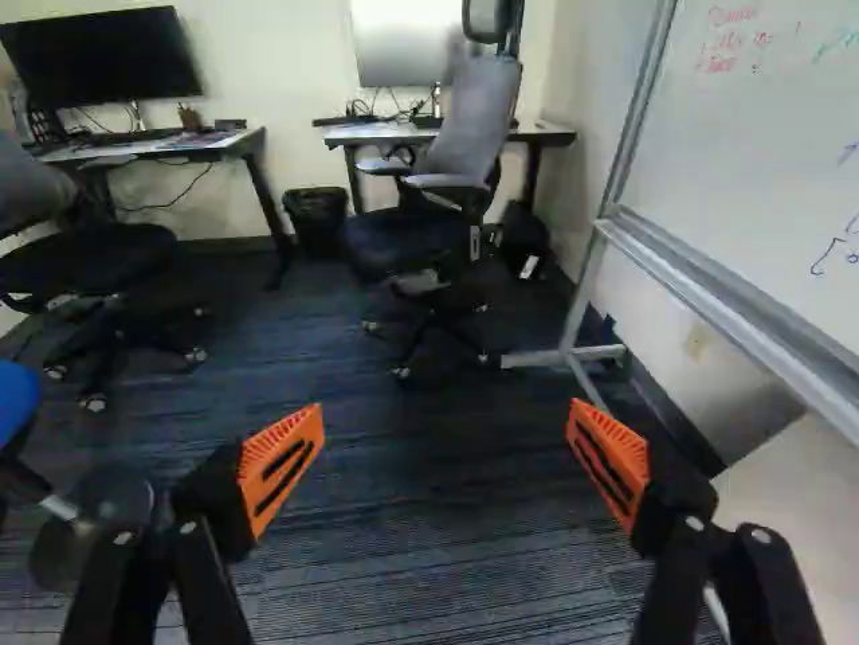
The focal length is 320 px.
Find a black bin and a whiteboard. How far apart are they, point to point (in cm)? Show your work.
Black bin: pixel (317, 208), depth ≈ 194.7 cm
Whiteboard: pixel (744, 168), depth ≈ 55.7 cm
Offset in the image plane ≈ 138.5 cm
Depth offset = 194.7 − 55.7 = 139.0 cm
Distance = √(offset in the image plane² + depth offset²) = √(138.5² + 139.0²) = 196.2 cm
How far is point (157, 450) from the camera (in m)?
1.090
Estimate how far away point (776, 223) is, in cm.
51.5
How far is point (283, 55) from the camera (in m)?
1.638
